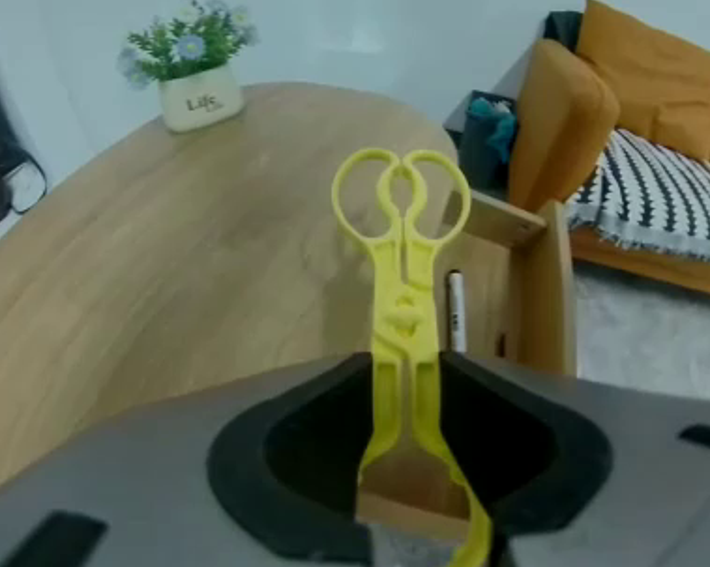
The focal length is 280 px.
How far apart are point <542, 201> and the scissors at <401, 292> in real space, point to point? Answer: 50.5 cm
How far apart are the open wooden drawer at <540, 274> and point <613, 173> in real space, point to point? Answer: 37.5 cm
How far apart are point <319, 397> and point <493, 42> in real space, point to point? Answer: 114.9 cm
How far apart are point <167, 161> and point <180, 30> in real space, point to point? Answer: 16.7 cm
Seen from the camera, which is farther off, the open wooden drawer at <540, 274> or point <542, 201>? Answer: point <542, 201>
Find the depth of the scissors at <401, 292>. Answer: 12.4 cm
